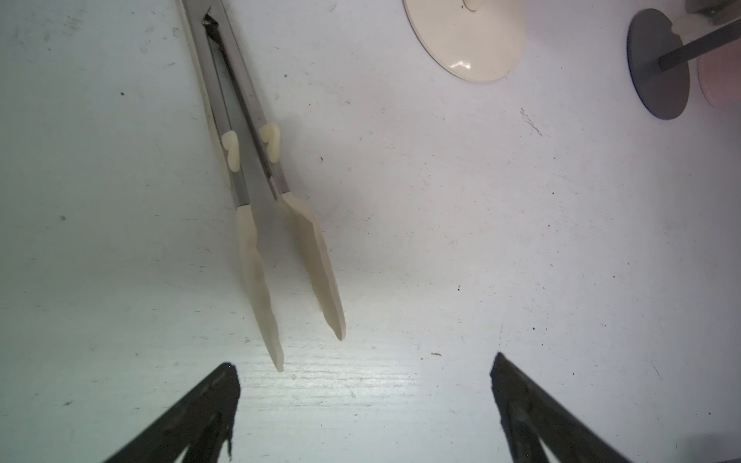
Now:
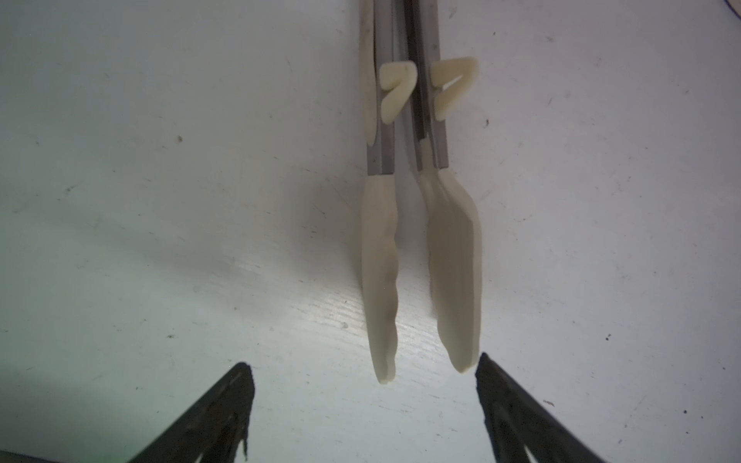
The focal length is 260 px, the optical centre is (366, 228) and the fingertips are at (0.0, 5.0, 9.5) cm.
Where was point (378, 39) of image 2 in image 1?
[216, 118]
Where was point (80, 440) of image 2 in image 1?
out of view
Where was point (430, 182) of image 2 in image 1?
[283, 205]
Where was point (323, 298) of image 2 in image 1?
[222, 321]
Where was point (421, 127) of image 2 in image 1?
[266, 168]
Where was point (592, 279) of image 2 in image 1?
[431, 248]
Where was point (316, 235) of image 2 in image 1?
[205, 269]
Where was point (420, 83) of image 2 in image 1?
[256, 141]
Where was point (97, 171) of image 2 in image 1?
out of view
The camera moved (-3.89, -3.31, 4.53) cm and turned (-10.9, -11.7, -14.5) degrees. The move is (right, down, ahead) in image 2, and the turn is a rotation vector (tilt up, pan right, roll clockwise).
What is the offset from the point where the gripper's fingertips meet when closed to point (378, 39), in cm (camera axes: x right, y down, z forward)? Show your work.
In image 1: (216, 118)
Lens distortion: small
Without the rotation = (216, 118) rotated by (10.9, 11.7, 14.5) degrees = (305, 37)
Shift in x = 305 - 378 = -73 px
Pixels from centre = 305 - 366 = -61 px
Depth = (focal length × move right - pixels from centre × move ahead) / shift = (260 × (-3.89) - (-61) × 4.53) / (-73) = (-1011.4 - (-276.33)) / (-73) = -735.07 / (-73) = 10.1 cm
Right of the camera ≈ 0.5 cm
Down from the camera ≈ -6.9 cm
From the fingertips = (right, down, depth) - fingertips = (0.5, -6.9, 10.1) - (0.0, 5.0, 9.5) = (0.5, -11.9, 0.6) cm
Between the fingers? no
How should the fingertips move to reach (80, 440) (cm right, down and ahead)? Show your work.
In image 1: out of view, so can't triangulate
Estimated depth ≈ 13.7 cm
Right of the camera ≈ -15.1 cm
Down from the camera ≈ 10.5 cm
From the fingertips = (right, down, depth) - fingertips = (-15.1, 10.5, 13.7) - (0.0, 5.0, 9.5) = (-15.1, 5.5, 4.2) cm
Between the fingers? no
